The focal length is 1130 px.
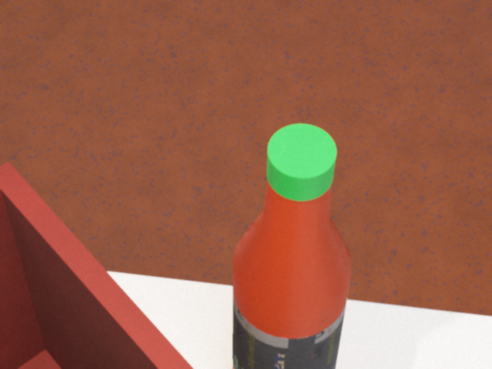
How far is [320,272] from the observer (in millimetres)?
540

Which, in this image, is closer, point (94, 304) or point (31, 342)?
point (94, 304)

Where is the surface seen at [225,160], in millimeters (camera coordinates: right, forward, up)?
(-34, 1908, 41)

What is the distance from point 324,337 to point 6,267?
0.173 metres

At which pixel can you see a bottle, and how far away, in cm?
(292, 262), 53.3 cm

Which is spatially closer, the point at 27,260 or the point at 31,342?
the point at 27,260

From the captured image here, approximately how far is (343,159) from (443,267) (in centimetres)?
26.1

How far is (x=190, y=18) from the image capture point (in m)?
2.102

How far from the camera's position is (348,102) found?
198.7 cm

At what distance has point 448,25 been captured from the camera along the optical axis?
210.0cm

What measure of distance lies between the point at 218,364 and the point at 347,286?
15.3 cm

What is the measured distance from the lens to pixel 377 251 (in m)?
1.804

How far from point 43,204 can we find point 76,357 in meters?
0.116

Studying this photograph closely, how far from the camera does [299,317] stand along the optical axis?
0.553 m

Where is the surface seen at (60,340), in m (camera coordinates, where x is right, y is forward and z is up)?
(-0.105, 0.639, -0.088)

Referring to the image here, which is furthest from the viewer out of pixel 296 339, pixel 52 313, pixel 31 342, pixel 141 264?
pixel 141 264

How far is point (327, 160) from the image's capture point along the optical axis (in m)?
0.491

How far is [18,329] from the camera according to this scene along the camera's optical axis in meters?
0.652
